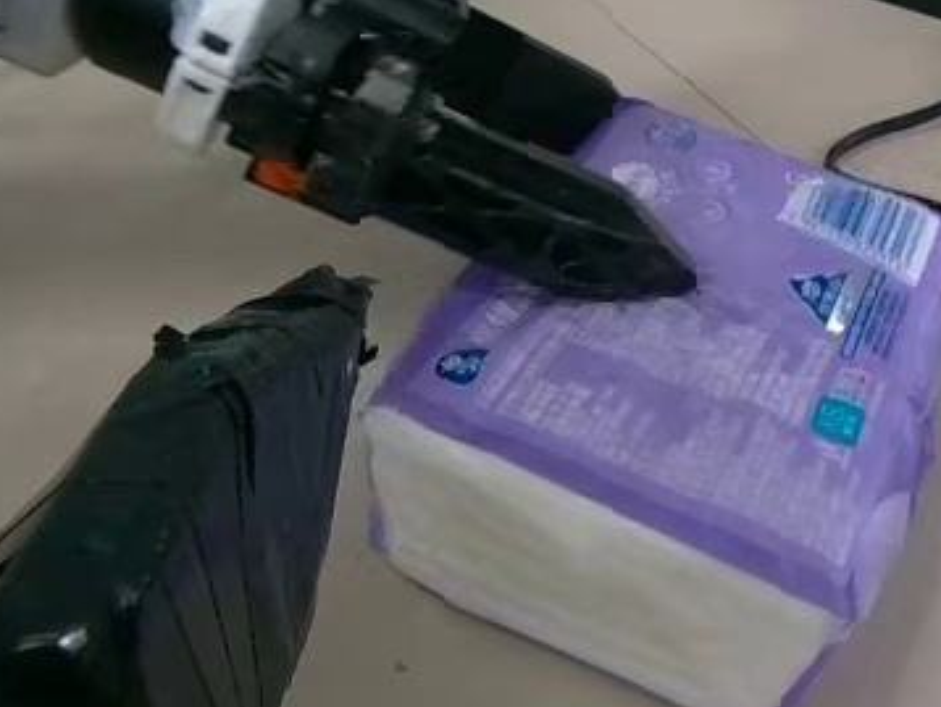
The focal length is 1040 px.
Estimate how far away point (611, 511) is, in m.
0.177
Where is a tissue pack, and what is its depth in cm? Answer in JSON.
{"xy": [668, 487], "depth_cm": 18.1}
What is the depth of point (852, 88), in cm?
37.3
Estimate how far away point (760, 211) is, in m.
0.230
